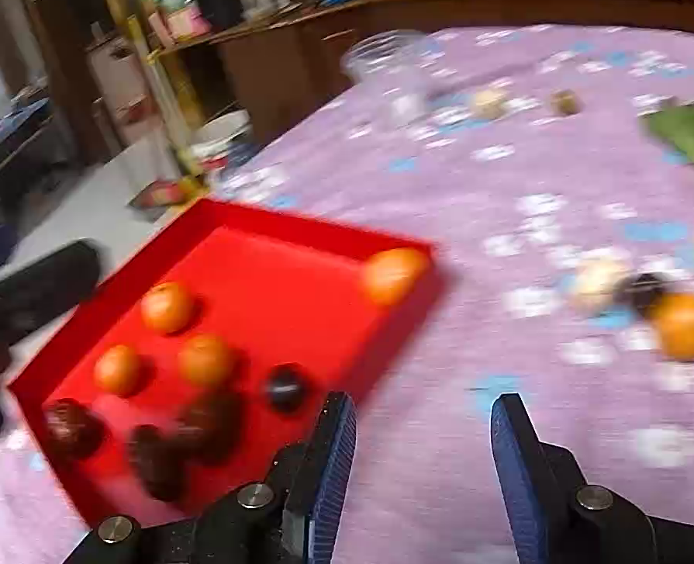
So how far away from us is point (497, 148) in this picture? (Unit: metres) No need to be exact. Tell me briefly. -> Maybe 0.4m.
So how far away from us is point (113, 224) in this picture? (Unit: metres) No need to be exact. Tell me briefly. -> Maybe 2.4m.
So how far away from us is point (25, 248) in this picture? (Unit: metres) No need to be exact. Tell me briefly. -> Maybe 2.7m.
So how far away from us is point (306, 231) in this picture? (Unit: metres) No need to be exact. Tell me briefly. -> Maybe 0.3m.
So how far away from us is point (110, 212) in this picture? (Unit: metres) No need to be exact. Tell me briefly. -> Maybe 2.6m.
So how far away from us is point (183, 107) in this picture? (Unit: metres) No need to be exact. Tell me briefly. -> Maybe 2.1m.
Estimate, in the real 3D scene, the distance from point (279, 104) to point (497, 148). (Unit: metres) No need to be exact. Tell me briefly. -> The distance is about 1.4m.
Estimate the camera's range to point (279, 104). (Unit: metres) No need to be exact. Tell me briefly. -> Maybe 1.7m.
